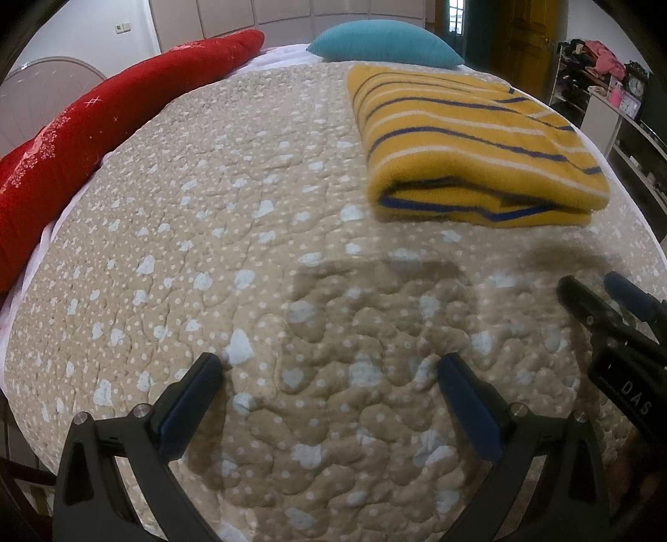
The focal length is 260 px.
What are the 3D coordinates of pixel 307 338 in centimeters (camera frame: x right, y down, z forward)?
(-1.1, 2.6, 11.3)

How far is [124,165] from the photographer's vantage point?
0.257 metres

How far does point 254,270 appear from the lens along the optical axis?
138 mm

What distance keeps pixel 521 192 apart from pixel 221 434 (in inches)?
8.03

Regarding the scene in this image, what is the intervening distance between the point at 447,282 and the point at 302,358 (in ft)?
0.267

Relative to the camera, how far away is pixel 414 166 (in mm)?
115

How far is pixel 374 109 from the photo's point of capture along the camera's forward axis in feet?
0.493

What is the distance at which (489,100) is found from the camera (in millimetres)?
139

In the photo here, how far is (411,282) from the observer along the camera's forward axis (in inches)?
4.94

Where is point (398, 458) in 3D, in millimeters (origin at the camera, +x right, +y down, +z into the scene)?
(27, 72, 82)

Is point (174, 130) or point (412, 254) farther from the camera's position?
point (174, 130)

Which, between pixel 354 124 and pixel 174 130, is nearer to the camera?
pixel 354 124

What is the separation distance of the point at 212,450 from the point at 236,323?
64 mm

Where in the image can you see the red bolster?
[104,113]

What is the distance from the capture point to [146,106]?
0.351 meters

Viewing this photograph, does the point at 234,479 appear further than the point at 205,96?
No

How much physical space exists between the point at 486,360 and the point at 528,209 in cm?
11.0

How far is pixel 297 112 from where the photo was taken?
272 millimetres

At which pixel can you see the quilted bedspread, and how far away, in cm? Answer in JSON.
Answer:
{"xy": [250, 209], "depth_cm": 17.0}
